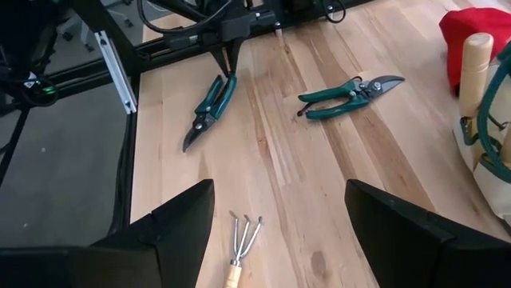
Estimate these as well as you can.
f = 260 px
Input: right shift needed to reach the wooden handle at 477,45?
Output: yes
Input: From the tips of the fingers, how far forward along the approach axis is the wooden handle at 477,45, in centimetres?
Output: 11.0 centimetres
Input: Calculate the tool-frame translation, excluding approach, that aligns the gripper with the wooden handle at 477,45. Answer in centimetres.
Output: right by 15.1 centimetres, then up by 5.8 centimetres
